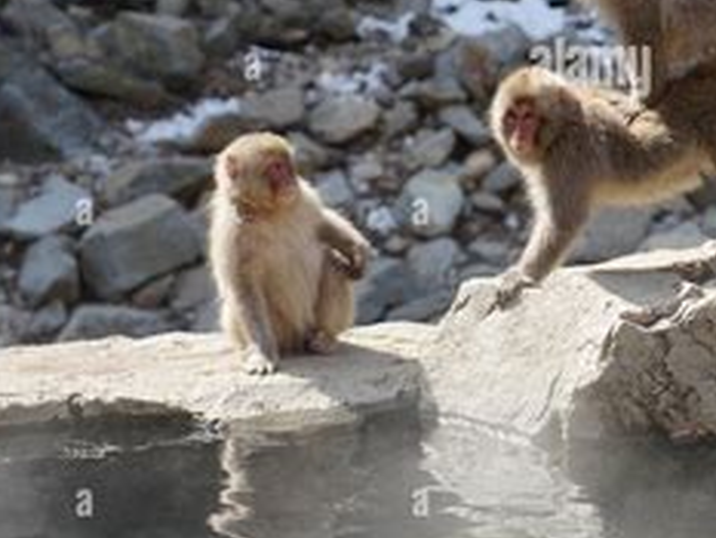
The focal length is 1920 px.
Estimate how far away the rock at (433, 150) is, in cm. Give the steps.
Edges: (404, 146), (456, 146)
True size ≈ 28.5 cm
Size in the image = 456 − 404 = 52 px
Depth = focal length × true size / size in the image = 1920 × 28.5 / 52 = 1052.3 cm
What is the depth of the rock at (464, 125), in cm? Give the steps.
Edges: (445, 106), (489, 144)
True size ≈ 32.6 cm
Size in the image = √((489 − 445)² + (144 − 106)²) = 58 px
Depth = focal length × true size / size in the image = 1920 × 32.6 / 58 = 1079.2 cm
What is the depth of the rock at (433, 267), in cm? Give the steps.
Edges: (405, 259), (460, 259)
True size ≈ 28.5 cm
Size in the image = 460 − 405 = 55 px
Depth = focal length × true size / size in the image = 1920 × 28.5 / 55 = 994.9 cm
